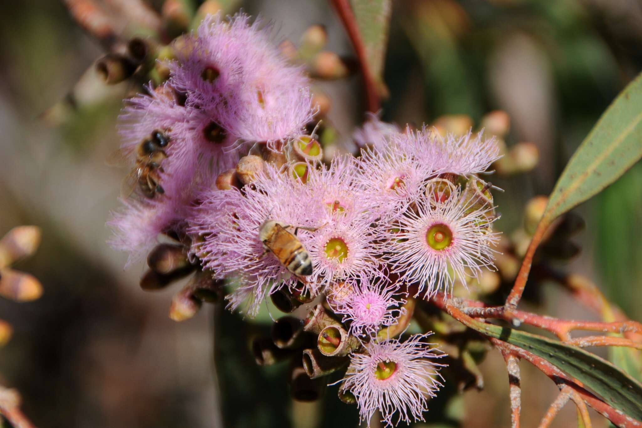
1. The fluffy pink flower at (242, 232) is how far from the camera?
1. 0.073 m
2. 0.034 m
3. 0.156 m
3. 0.156 m
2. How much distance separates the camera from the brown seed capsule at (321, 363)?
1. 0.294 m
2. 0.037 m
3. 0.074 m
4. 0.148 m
4. 0.148 m
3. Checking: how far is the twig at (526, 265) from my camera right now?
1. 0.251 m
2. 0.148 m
2. 0.148 m
